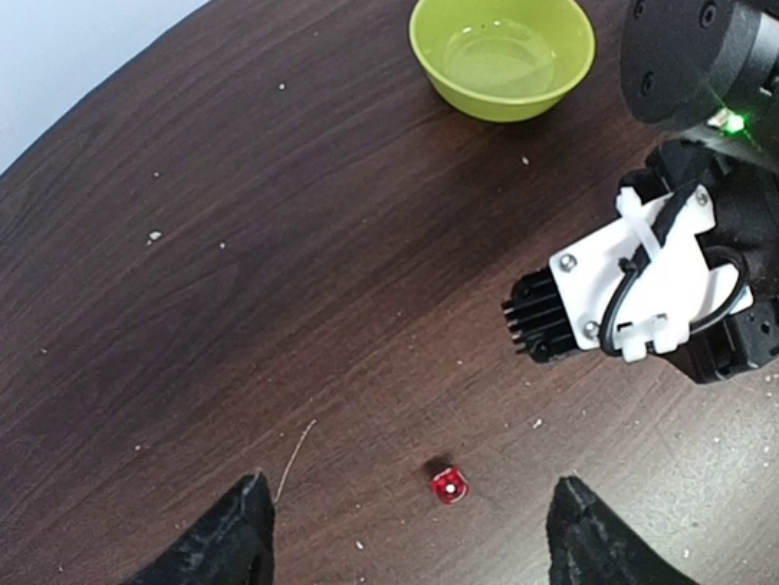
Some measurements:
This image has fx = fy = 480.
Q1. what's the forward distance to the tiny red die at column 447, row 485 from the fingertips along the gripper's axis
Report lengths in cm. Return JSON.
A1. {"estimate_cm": 10.4}

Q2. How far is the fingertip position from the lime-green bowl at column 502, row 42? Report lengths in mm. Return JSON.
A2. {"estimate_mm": 304}

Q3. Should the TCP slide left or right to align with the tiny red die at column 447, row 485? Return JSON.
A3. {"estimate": "right"}

